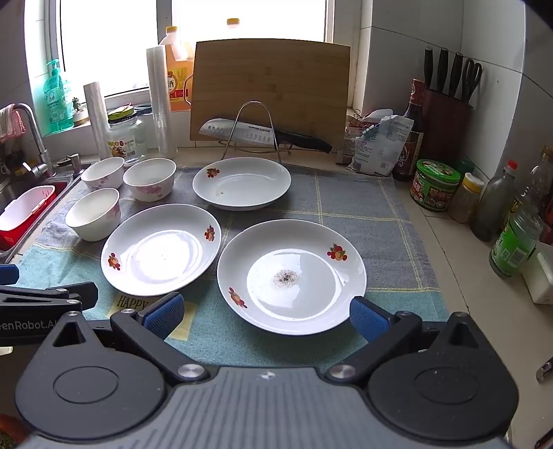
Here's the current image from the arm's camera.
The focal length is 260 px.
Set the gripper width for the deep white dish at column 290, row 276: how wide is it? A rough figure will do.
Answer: Somewhere near 0.18 m.
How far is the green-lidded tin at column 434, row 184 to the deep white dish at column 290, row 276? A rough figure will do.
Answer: About 0.35 m, straight-line.
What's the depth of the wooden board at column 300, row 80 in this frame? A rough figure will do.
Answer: Maybe 0.49 m.
